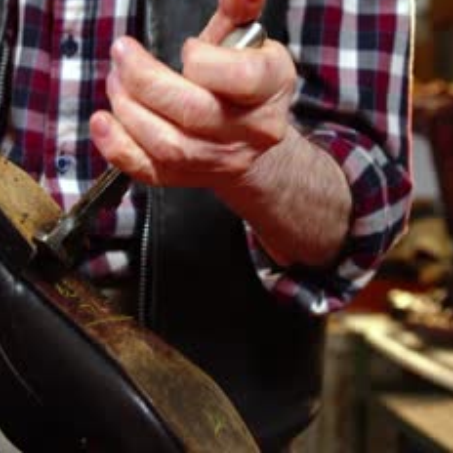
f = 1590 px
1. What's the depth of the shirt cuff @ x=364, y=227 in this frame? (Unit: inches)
About 45.6 in from the camera.
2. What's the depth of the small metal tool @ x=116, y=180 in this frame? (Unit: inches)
About 36.7 in from the camera.
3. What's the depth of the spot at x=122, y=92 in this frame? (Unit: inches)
About 34.6 in from the camera.
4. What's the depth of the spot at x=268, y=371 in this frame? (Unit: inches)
About 49.0 in from the camera.
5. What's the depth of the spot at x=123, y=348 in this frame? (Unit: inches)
About 37.7 in from the camera.
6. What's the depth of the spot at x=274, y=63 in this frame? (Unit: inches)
About 34.2 in from the camera.
